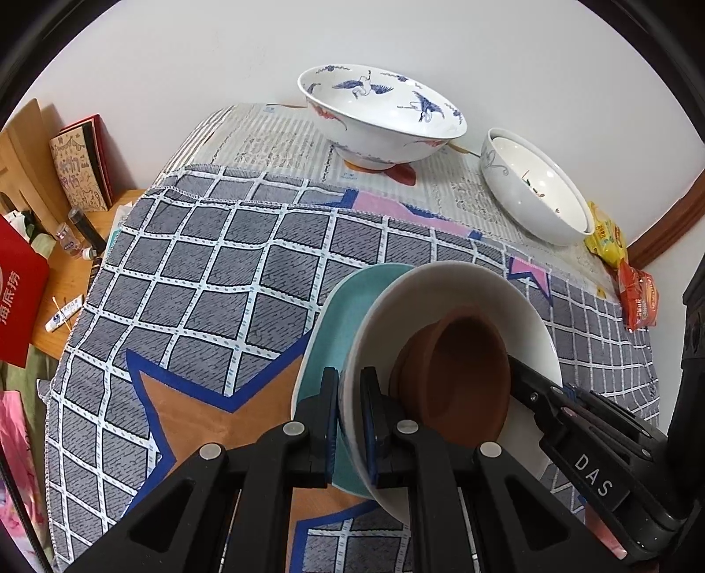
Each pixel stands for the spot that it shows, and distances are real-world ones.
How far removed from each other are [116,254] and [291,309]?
0.543 feet

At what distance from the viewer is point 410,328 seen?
12.9 centimetres

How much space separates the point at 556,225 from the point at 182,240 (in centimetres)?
36.9

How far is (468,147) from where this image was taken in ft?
1.119

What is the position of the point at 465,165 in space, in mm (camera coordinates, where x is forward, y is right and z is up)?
(323, 168, 202)

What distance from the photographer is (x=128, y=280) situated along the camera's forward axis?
0.525ft

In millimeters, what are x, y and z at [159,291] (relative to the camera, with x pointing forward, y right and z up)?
(162, -136, 11)

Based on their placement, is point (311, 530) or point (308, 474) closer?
point (308, 474)

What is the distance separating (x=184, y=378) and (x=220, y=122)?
31.6 cm

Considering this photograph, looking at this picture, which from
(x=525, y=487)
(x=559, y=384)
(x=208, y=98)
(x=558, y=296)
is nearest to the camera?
(x=525, y=487)

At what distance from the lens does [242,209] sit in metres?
0.205

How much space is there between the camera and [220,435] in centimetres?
13.2

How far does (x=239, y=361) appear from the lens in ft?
0.499

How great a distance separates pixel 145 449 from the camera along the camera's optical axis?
11.2cm

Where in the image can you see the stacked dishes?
[444,343]

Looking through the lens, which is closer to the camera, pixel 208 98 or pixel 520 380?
pixel 520 380

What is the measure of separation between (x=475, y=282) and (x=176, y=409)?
0.181 meters

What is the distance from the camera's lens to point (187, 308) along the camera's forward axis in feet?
0.520
